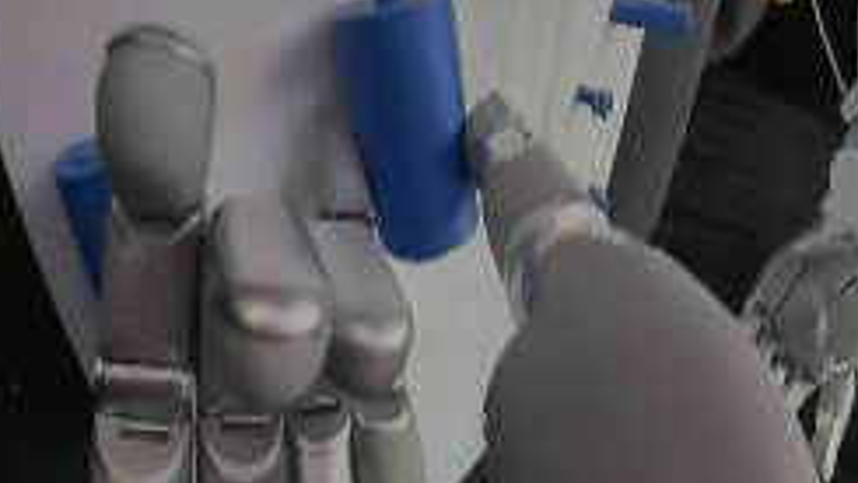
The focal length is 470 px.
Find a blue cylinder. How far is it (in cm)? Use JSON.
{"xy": [418, 117], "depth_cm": 12.2}
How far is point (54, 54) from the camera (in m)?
0.073
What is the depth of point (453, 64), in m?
0.123
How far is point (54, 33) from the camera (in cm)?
7.1
